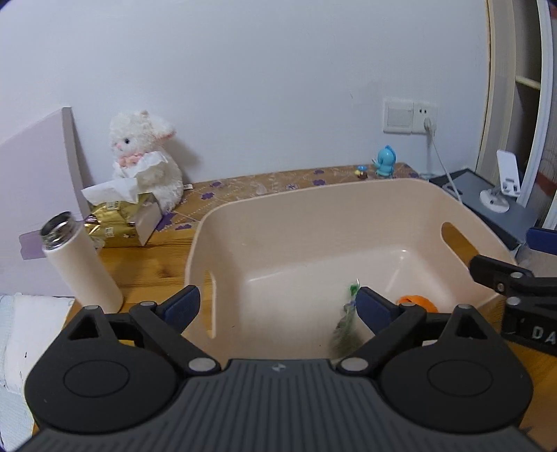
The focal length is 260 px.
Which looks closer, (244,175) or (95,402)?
(95,402)

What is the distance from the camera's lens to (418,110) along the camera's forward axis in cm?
56.1

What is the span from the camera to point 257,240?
0.322 meters

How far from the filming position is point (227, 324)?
26.1cm

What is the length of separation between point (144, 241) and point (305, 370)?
453 mm

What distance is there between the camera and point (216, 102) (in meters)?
0.520

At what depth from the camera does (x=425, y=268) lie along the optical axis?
320 millimetres

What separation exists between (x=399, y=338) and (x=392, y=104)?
0.640 m

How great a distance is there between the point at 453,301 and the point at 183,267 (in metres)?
0.387

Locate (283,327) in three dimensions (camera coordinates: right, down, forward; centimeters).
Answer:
(0.6, 11.7, 28.5)

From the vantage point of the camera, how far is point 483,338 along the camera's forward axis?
2.43 inches

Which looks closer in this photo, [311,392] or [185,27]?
[311,392]

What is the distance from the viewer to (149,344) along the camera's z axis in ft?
0.239

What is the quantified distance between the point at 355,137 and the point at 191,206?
1.389ft

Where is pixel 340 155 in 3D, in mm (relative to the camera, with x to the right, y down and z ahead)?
(160, -179, 628)

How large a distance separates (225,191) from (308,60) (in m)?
0.351

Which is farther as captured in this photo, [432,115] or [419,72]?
[432,115]

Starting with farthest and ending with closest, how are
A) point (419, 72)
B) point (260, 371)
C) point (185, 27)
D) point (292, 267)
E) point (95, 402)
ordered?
point (419, 72) > point (185, 27) > point (292, 267) > point (260, 371) > point (95, 402)

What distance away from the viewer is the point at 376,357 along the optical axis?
0.062m

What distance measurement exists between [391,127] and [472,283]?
48.2cm

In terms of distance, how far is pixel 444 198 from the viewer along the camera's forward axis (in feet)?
0.910

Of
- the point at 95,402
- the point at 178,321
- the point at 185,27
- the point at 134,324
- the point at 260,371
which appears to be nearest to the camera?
the point at 95,402

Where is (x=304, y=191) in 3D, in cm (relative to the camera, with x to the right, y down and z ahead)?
(3.1, -4.1, 30.0)
